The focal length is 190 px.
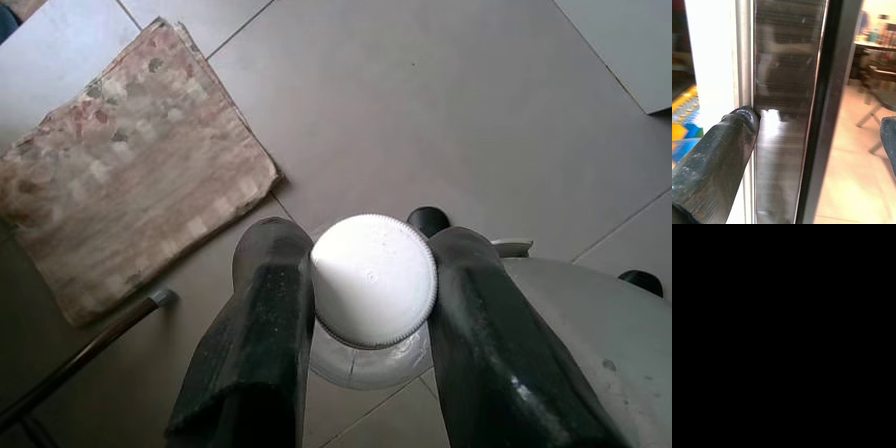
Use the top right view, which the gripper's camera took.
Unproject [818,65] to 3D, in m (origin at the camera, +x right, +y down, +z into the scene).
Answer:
(0.018, -0.024, 0.094)

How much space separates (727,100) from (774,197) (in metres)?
0.083

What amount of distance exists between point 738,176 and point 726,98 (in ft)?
0.145

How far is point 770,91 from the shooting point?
9.9 cm

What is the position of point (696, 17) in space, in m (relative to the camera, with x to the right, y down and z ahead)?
(-0.038, -0.042, 0.085)

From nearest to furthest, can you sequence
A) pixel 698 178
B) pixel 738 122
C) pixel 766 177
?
1. pixel 698 178
2. pixel 738 122
3. pixel 766 177

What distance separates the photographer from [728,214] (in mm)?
71

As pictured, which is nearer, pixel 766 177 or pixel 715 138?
pixel 715 138

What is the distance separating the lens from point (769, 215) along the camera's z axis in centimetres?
15.2

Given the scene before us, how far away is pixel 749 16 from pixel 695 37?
2.8cm

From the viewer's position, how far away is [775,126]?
11.0cm

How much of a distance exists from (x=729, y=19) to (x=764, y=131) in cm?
6.0

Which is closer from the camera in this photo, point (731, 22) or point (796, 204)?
point (731, 22)

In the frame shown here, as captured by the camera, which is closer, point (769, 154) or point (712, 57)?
point (712, 57)

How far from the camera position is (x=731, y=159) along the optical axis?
0.069 meters

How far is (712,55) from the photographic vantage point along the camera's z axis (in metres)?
0.093

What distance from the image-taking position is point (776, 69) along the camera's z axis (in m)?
0.094

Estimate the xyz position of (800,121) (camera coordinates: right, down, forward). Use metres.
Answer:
(0.010, 0.005, 0.109)

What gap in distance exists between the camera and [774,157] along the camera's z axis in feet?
0.402

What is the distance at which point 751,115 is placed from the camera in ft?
0.315

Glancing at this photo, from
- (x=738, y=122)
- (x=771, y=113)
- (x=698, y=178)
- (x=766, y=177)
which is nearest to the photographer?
(x=698, y=178)

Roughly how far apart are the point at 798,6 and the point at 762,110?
5.4 centimetres
